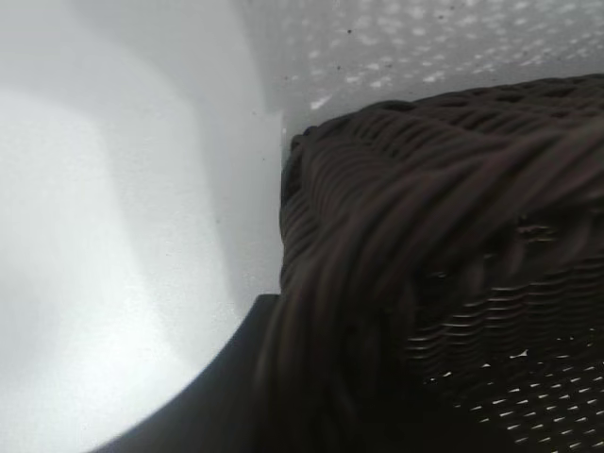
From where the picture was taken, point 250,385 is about 0.078 m away.
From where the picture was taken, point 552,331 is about 0.219 m away.
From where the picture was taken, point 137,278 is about 0.169 m away.
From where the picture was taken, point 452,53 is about 0.159 m away.
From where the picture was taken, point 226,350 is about 0.091 m away.
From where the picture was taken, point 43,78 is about 0.134 m away.
